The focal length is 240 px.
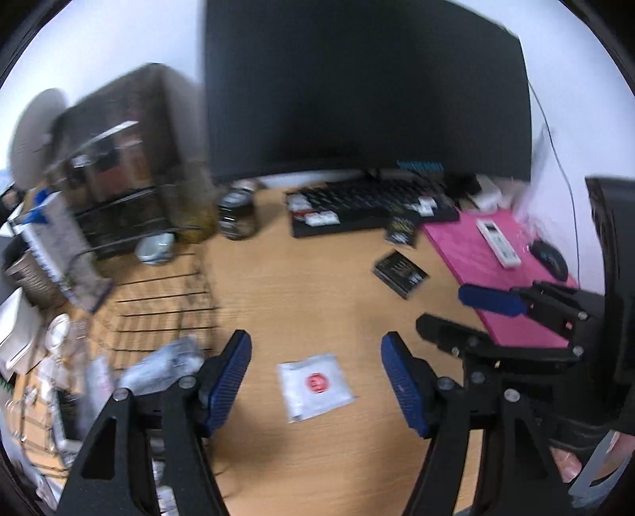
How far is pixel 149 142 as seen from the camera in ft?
0.902

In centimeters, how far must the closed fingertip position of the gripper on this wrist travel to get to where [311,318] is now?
15.9

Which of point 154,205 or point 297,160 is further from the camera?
point 154,205

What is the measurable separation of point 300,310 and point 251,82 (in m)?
0.285

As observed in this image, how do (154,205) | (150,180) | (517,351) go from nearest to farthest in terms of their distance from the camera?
(517,351) → (150,180) → (154,205)

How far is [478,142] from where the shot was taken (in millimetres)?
274

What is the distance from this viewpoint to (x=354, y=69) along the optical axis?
0.214 meters

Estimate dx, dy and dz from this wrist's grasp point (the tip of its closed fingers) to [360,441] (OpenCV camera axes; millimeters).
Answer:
(44, 129, 59)

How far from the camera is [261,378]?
23.7 centimetres

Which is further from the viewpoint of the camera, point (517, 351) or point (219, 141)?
point (219, 141)

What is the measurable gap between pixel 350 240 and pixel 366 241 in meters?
0.026

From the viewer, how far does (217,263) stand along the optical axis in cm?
35.4

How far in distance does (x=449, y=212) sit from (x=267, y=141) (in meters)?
0.336

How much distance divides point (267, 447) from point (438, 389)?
194 mm

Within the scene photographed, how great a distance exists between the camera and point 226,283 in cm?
32.6

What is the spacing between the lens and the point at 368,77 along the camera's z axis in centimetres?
22.1

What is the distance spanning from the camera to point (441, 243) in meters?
0.367

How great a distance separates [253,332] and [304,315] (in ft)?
0.213

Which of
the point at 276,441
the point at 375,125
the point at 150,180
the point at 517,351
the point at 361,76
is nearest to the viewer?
the point at 517,351

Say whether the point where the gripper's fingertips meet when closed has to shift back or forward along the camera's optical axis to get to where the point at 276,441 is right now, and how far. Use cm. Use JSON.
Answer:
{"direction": "forward", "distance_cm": 6.1}

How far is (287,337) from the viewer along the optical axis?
27.0 cm

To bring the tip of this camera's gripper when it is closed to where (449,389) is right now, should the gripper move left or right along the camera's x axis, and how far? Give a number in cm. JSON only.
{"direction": "right", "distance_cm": 4.8}

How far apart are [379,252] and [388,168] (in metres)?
0.128

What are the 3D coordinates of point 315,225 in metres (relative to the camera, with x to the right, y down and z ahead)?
(0.001, -0.070, 0.379)

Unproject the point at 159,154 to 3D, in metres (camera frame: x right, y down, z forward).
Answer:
(-0.260, -0.193, 0.316)

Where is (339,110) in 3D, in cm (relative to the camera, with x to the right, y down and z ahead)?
(3.0, -19.1, 24.7)
